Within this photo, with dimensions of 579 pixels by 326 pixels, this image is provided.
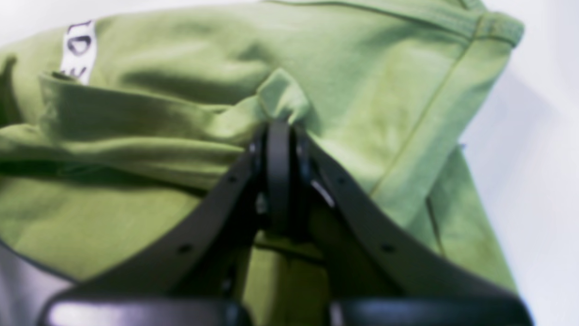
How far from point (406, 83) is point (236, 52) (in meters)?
0.078

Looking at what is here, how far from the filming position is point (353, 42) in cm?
11.5

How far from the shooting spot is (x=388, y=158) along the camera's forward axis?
105 millimetres

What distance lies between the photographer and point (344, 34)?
0.380 ft

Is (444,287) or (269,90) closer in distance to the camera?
(444,287)

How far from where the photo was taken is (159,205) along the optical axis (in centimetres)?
12.1

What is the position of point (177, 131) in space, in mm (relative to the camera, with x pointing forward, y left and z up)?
(116, 51, 15)

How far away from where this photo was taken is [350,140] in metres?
0.111

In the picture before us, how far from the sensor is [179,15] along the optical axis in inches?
4.94

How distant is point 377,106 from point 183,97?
9.1 centimetres

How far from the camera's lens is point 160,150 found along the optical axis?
0.113 meters

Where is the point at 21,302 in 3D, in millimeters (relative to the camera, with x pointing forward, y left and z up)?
(118, 129, -67)

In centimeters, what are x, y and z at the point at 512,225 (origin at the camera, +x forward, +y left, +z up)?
(10.0, -8.8, -2.5)

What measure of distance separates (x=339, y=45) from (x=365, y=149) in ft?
0.162

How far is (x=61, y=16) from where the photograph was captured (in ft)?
0.544

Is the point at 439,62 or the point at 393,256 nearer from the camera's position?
the point at 393,256

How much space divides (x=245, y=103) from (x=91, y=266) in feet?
0.336

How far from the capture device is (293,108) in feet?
0.363

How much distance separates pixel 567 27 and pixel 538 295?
12.0 cm

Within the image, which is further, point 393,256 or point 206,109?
point 206,109

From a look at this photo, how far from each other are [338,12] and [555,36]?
100mm
